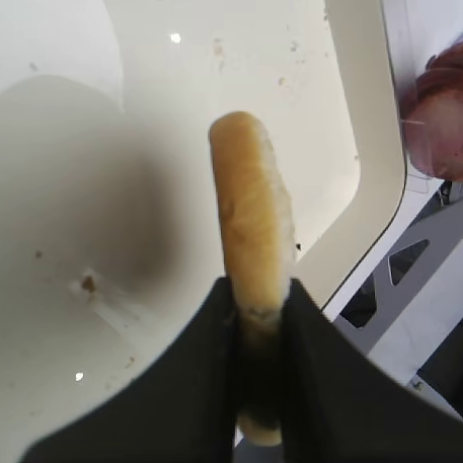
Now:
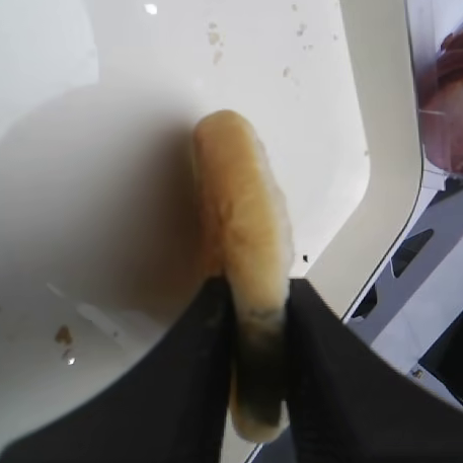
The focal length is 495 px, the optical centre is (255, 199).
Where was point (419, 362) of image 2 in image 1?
[418, 372]
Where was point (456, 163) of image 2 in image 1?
[438, 169]
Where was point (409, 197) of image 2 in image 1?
[394, 197]
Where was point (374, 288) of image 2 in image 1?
[373, 296]
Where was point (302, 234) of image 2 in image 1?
[295, 225]
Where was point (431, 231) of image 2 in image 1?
[426, 241]
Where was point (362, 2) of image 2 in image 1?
[348, 25]
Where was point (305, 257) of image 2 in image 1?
[298, 246]
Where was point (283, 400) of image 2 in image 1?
moved
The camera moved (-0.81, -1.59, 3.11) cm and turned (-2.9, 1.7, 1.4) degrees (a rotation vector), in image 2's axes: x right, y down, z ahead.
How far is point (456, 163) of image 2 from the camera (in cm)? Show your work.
Match in image 1: (438, 169)
Lens distortion: small
With the camera's turn undone = (438, 169) rotated by (2.9, -1.7, -1.4) degrees = (421, 140)
Parallax in x = 421 - 456 = -35 px
Pixels from centre = 421 - 255 = 166 px
Depth = (focal length * move right - pixels from centre * move ahead) / parallax = (495 * (-0.81) - 166 * 3.11) / (-35) = (-400.95 - 516.26) / (-35) = -917.21 / (-35) = 26.2 cm
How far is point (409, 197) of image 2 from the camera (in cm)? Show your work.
Match in image 1: (394, 197)
Lens distortion: small
With the camera's turn undone = (394, 197) rotated by (2.9, -1.7, -1.4) degrees = (378, 169)
Parallax in x = 378 - 409 = -31 px
Pixels from centre = 378 - 255 = 123 px
Depth = (focal length * move right - pixels from centre * move ahead) / parallax = (495 * (-0.81) - 123 * 3.11) / (-31) = (-400.95 - 382.53) / (-31) = -783.48 / (-31) = 25.3 cm
